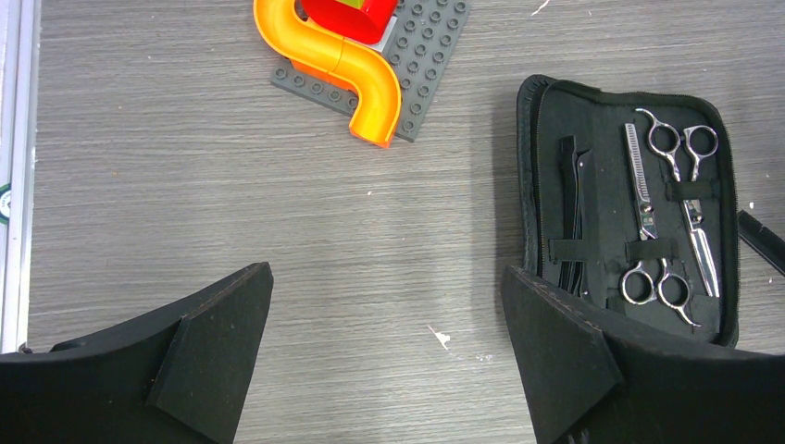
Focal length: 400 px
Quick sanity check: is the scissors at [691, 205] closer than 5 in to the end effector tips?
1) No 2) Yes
1) No
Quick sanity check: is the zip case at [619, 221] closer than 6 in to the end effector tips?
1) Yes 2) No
2) No
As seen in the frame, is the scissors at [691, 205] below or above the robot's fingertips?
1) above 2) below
1) above
